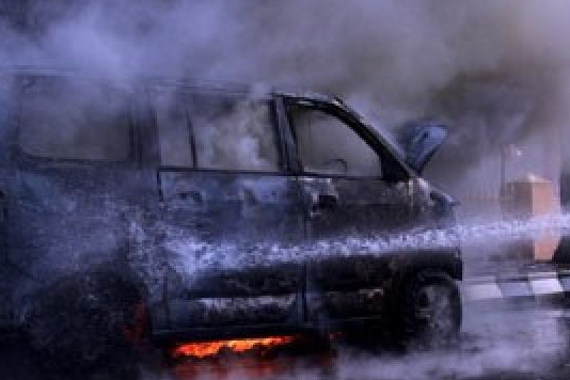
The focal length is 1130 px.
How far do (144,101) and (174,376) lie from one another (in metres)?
1.51

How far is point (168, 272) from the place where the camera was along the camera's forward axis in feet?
18.9

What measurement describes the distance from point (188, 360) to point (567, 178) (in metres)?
8.38

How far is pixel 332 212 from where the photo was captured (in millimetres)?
6352

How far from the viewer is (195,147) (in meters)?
6.01

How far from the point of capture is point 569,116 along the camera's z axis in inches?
462

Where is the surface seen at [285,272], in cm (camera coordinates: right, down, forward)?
(0, 45, 610)

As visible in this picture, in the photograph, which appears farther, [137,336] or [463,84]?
[463,84]

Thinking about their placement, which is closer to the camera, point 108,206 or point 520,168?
point 108,206

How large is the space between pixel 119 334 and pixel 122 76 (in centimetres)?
134

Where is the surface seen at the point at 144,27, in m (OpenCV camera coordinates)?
(-0.90, -1.05, 7.49)

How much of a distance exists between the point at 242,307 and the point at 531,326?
3.79m

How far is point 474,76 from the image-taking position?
9.73 m

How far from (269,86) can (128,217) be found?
1.22 metres

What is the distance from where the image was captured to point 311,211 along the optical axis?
20.5 feet

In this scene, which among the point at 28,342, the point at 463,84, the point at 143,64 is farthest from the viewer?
the point at 463,84

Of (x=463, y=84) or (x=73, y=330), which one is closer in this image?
(x=73, y=330)

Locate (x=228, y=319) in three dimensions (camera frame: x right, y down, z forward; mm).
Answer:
(-290, 675, 5893)

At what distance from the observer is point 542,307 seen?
10763 mm

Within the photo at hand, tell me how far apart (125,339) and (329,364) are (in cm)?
152

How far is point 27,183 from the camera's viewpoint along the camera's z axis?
546 centimetres

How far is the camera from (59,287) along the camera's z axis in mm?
5537

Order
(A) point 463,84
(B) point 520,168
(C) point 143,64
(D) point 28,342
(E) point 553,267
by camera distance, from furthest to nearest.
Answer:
(B) point 520,168
(E) point 553,267
(A) point 463,84
(C) point 143,64
(D) point 28,342
